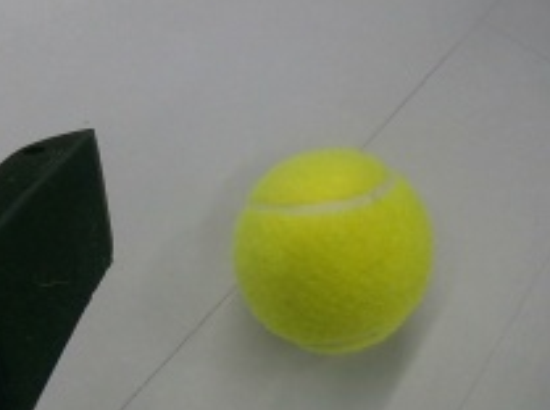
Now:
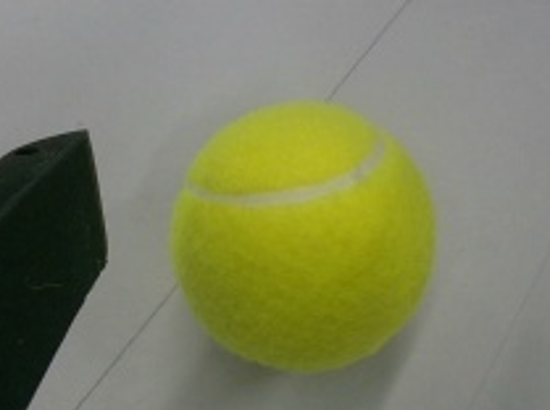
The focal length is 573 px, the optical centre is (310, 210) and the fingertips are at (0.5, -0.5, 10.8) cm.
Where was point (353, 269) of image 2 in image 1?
[369, 261]
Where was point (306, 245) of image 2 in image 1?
[335, 241]
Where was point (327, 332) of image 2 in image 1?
[347, 309]
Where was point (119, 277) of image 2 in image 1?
[185, 282]
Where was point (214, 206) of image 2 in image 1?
[269, 214]
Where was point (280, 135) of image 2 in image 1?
[318, 166]
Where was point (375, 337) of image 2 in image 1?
[384, 318]
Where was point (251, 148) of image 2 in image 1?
[298, 174]
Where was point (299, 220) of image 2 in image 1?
[330, 223]
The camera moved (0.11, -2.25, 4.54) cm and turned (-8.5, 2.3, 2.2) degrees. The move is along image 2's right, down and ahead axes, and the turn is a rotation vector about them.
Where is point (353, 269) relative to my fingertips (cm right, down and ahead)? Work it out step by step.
Match in image 1: (369, 261)
Lens distortion: small
Without the rotation = (369, 261) rotated by (8.5, -2.3, -2.2) degrees = (346, 174)
Disparity in y = 174 − 269 = -95 px
Pixels from centre = 174 − 210 = -36 px
Depth = (focal length × move down − pixels from centre × move ahead) ÷ disparity = (573 × (-2.25) − (-36) × 4.54) ÷ (-95) = (-1289.25 − (-163.44)) ÷ (-95) = -1125.81 ÷ (-95) = 11.9 cm
Right of the camera = (x − centre x) × depth ÷ focal length = (353 − 310) × 11.9 ÷ 573 = 0.9 cm
Down from the camera = (y − centre y) × depth ÷ focal length = (269 − 210) × 11.9 ÷ 573 = 1.2 cm
Offset = (right, down, depth) − fingertips = (0.9, 1.2, 11.9) − (0.5, -0.5, 10.8) = (0.4, 1.7, 1.1) cm
Between the fingers? no
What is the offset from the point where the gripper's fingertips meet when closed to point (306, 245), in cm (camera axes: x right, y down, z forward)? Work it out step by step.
Match in image 1: (335, 241)
Lens distortion: small
Without the rotation = (335, 241) rotated by (8.5, -2.3, -2.2) degrees = (312, 155)
Disparity in y = 155 − 245 = -90 px
Pixels from centre = 155 − 210 = -55 px
Depth = (focal length × move down − pixels from centre × move ahead) ÷ disparity = (573 × (-2.25) − (-55) × 4.54) ÷ (-90) = (-1289.25 − (-249.7)) ÷ (-90) = -1039.55 ÷ (-90) = 11.6 cm
Right of the camera = (x − centre x) × depth ÷ focal length = (306 − 310) × 11.6 ÷ 573 = -0.1 cm
Down from the camera = (y − centre y) × depth ÷ focal length = (245 − 210) × 11.6 ÷ 573 = 0.7 cm
Offset = (right, down, depth) − fingertips = (-0.1, 0.7, 11.6) − (0.5, -0.5, 10.8) = (-0.6, 1.2, 0.8) cm
Between the fingers? maybe
